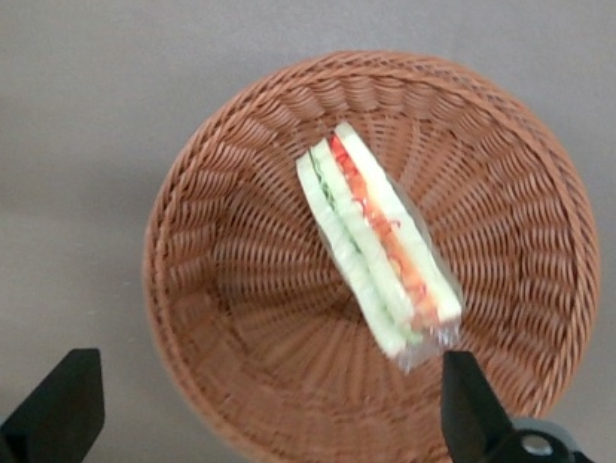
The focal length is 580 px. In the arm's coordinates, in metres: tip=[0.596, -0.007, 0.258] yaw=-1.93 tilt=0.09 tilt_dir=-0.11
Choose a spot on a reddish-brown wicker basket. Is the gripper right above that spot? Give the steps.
Reddish-brown wicker basket: pixel (261, 334)
Where the gripper would land: (308, 222)
Error right in the image ≈ -0.036 m
Error up in the image ≈ -0.083 m
Image right, in the arm's axes = (cos(yaw), sin(yaw)) = (cos(-1.93), sin(-1.93)) = (-0.352, -0.936)
Image up, in the arm's axes = (-sin(yaw), cos(yaw)) = (0.936, -0.352)
Move = error right × image right + error up × image up = -0.036 × (-0.352, -0.936) + (-0.083) × (0.936, -0.352) = (-0.065, 0.063) m
Goal = tip + move = (0.596, -0.007) + (-0.065, 0.063) = (0.531, 0.056) m
Distance to move = √((-0.065)² + 0.063²) = 0.091 m
Lined up (within 0.02 m)? 0.091 ≥ 0.02, so no
